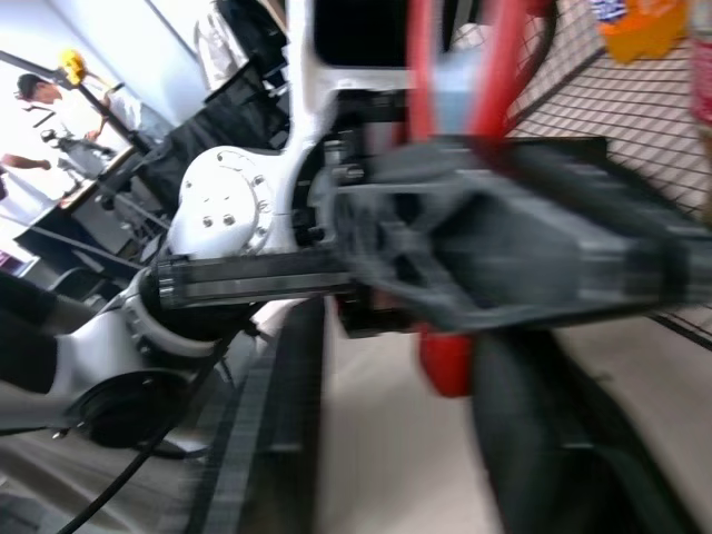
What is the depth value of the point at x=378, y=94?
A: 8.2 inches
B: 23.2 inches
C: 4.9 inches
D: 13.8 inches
C: 4.9 inches
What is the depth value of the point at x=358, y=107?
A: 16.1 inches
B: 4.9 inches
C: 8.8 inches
B: 4.9 inches
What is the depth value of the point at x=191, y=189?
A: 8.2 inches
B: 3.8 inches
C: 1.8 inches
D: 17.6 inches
A: 8.2 inches
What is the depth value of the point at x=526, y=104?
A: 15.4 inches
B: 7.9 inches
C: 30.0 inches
A: 15.4 inches
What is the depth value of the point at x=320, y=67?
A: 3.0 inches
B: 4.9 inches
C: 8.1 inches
B: 4.9 inches
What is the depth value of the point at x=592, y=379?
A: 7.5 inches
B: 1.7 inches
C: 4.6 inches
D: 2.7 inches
D: 2.7 inches
